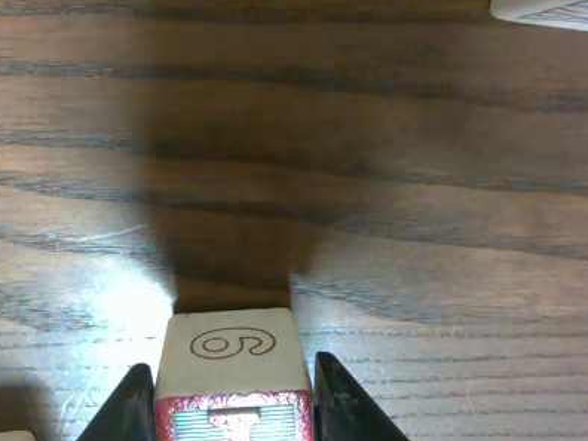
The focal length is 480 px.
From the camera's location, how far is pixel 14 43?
96 millimetres

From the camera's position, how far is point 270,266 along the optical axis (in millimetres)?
115

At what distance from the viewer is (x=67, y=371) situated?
11.7cm

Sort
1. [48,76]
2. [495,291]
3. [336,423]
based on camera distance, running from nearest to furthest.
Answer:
1. [336,423]
2. [48,76]
3. [495,291]

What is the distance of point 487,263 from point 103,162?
0.304 ft

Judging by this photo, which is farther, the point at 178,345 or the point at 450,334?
the point at 450,334

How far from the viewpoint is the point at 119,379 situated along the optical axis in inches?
4.68

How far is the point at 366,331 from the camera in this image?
12.2 cm

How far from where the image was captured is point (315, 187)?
111 mm

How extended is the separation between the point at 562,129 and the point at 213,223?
0.260 ft

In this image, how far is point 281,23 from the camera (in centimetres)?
10.2

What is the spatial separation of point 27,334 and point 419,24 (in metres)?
0.116

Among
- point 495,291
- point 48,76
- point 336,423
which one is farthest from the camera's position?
point 495,291

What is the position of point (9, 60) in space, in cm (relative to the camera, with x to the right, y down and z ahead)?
(-6.1, -3.5, 9.6)

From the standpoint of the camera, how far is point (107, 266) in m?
0.111

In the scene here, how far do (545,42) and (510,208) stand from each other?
3.6cm

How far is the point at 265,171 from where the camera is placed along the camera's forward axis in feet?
0.358

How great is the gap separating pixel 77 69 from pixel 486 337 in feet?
0.378

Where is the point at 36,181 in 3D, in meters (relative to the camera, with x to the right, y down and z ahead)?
(-0.059, -0.009, 0.104)

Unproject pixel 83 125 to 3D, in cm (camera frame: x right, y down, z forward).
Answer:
(-4.7, -2.1, 10.2)

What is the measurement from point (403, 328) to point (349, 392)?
0.048m

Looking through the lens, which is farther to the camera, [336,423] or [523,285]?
[523,285]

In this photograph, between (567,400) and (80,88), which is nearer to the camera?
(80,88)
